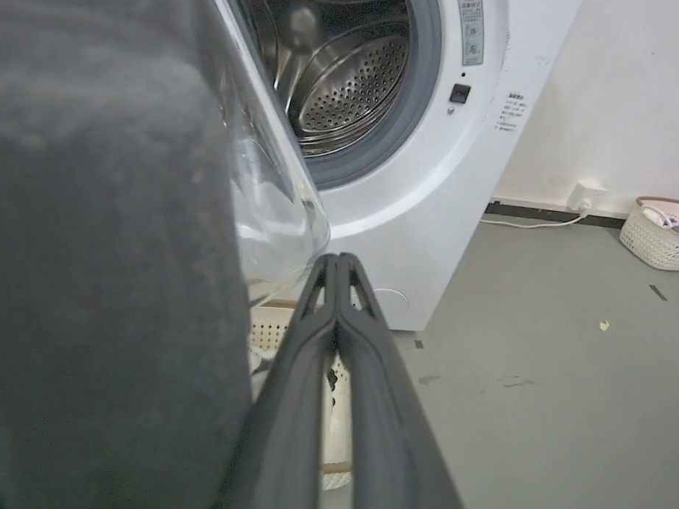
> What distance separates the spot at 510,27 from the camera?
37.8 cm
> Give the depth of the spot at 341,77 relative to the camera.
73.8 cm
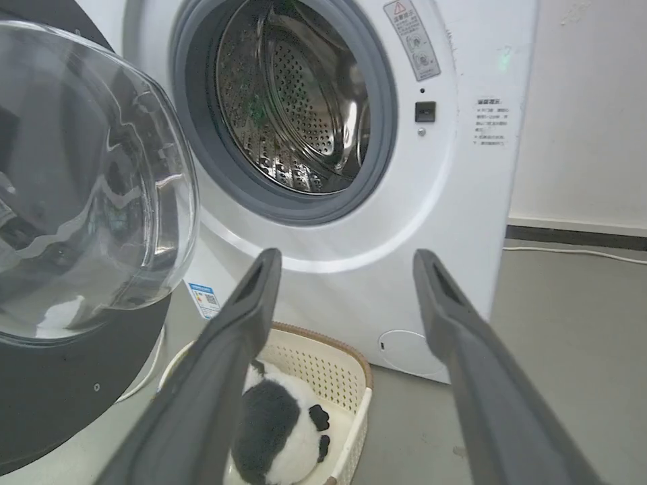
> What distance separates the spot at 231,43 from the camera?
51.6 cm
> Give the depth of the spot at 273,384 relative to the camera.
50.8 cm
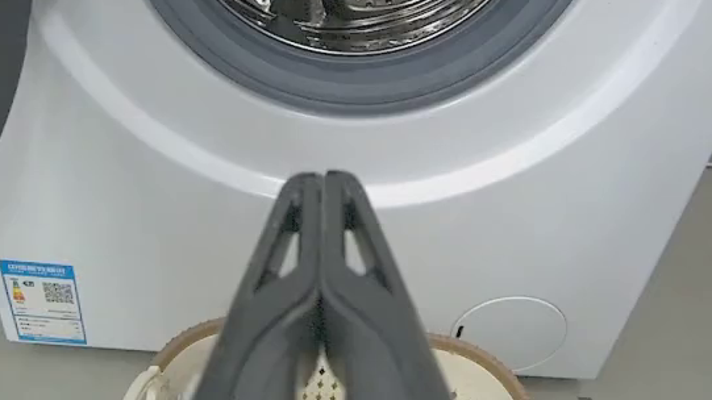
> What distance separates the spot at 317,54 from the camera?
50.4 cm
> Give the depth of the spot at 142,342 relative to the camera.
63.5 cm
